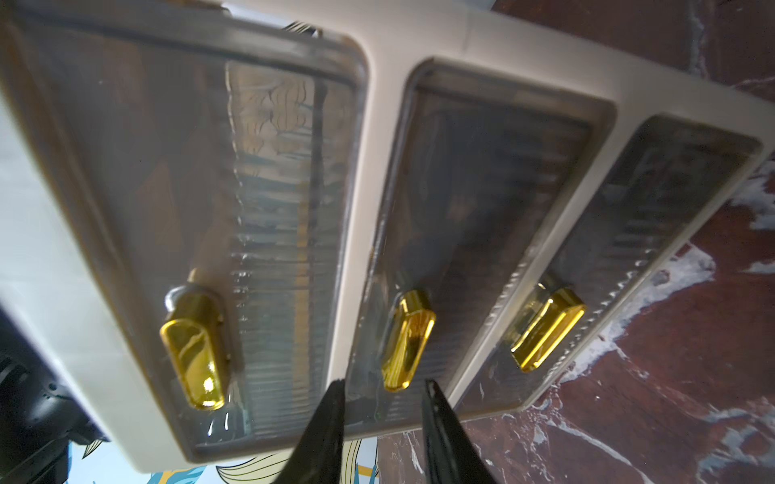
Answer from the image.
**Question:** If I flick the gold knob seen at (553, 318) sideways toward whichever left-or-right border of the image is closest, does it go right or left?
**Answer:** right

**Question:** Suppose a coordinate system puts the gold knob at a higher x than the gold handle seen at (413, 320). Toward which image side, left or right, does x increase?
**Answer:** right

